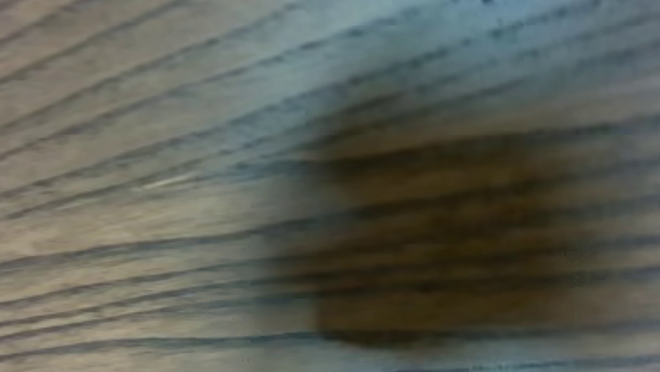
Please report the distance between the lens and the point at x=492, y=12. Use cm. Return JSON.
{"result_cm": 9.9}

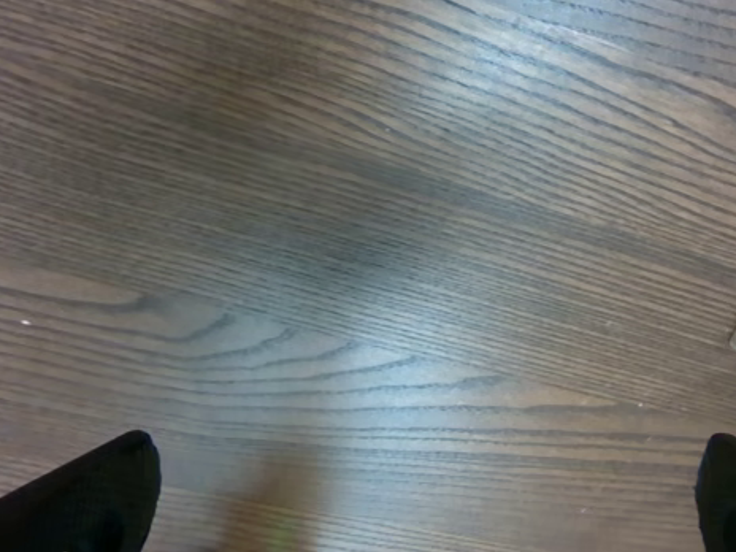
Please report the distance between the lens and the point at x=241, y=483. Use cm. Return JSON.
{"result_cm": 30.2}

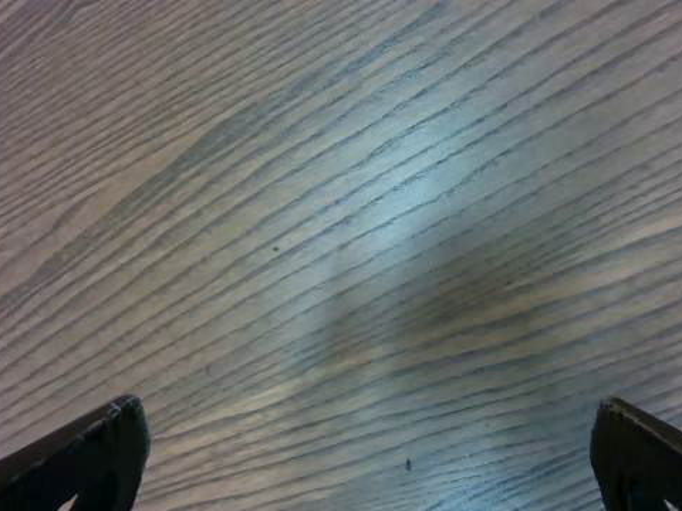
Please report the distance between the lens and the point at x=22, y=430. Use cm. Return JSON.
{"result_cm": 24.4}

